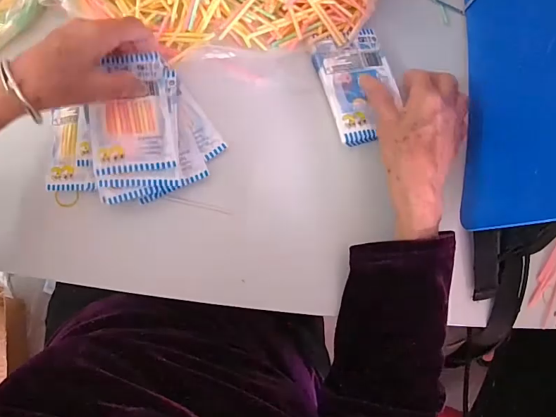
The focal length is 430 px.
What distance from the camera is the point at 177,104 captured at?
1.163 ft

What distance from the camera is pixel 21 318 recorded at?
886 millimetres

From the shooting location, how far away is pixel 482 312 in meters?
0.384

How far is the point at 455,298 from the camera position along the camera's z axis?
1.235 feet

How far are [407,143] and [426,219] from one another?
5.8cm

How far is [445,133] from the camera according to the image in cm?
33.0

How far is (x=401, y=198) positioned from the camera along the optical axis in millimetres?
323

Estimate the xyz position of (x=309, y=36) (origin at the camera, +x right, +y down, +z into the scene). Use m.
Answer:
(0.037, -0.158, 0.385)

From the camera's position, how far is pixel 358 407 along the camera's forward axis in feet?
1.054

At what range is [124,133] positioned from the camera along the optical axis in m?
0.324

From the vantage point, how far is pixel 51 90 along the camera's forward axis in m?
0.247

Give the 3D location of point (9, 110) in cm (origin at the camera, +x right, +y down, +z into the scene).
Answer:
(-17.0, -6.7, 23.8)

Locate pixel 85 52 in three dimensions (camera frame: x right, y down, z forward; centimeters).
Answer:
(-12.5, -11.0, 26.1)

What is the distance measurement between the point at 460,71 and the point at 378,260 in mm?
224
